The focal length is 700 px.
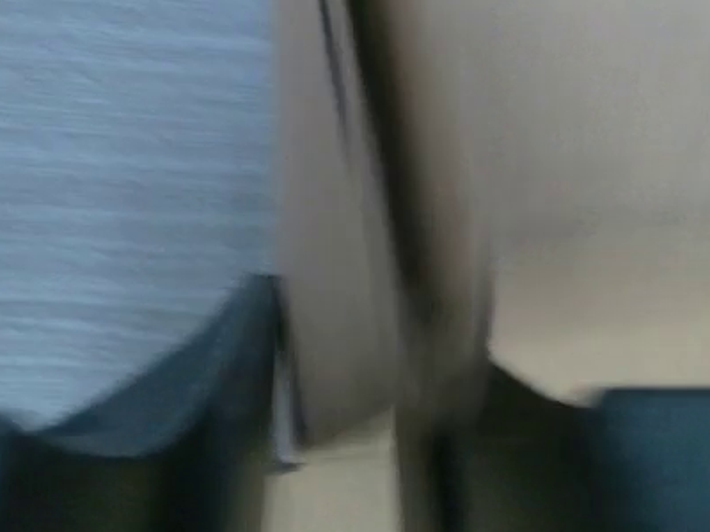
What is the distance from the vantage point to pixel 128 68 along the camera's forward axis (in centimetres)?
23.9

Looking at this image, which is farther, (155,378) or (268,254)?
(268,254)

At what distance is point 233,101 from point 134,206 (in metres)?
0.050

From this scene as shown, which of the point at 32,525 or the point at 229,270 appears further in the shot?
the point at 229,270

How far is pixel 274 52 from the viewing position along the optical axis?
9.71 inches

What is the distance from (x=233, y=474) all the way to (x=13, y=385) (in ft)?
0.494

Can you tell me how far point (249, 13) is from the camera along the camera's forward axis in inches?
9.81

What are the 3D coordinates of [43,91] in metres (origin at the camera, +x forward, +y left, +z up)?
(0.234, 0.107, 0.060)

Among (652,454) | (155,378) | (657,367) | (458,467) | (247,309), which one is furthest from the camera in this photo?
(657,367)

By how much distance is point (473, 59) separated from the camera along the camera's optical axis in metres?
0.238

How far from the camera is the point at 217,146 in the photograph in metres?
0.237

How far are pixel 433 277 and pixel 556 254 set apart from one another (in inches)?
1.62

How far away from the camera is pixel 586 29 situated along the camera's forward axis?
24.0 cm

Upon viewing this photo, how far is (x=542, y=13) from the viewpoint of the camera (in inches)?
9.51

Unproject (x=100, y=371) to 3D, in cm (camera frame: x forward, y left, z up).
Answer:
(21.7, 7.9, -3.2)

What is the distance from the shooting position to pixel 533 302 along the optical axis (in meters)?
0.226

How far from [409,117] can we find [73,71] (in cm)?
11.8

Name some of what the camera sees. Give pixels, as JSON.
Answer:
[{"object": "wall", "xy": [347, 229]}]
